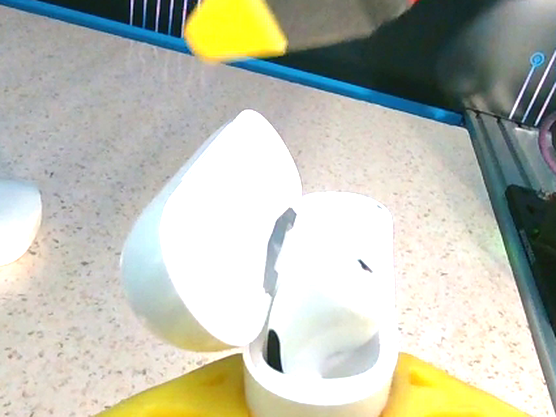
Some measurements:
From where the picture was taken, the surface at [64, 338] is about 11 inches away.
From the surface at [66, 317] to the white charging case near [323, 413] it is 10 inches.
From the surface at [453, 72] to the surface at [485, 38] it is 2 inches.
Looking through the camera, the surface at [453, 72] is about 26 inches away.
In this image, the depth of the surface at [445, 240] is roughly 16 inches.
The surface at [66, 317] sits 11 inches from the camera.
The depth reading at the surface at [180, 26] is 28 inches.
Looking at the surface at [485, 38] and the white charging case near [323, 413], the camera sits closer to the white charging case near [323, 413].
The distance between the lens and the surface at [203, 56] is 8 inches.
